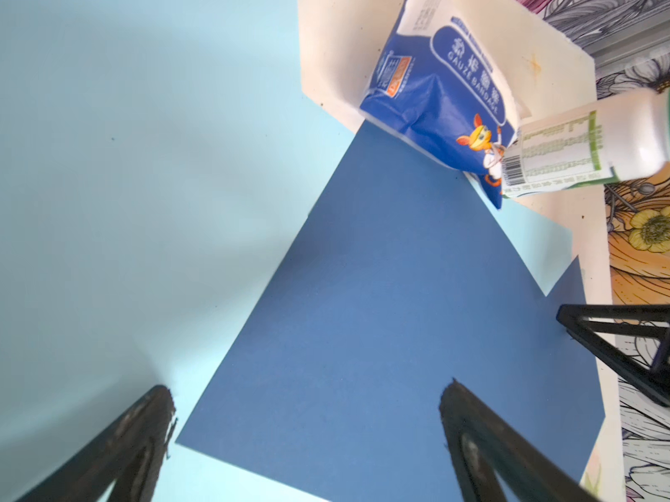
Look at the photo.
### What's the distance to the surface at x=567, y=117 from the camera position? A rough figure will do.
0.19 metres

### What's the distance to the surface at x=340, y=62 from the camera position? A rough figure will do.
0.15 metres

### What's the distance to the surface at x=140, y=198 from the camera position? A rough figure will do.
0.09 metres

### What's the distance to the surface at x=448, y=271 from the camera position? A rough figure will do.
0.20 metres

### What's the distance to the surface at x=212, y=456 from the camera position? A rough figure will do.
0.11 metres

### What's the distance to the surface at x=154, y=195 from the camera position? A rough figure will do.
0.10 metres

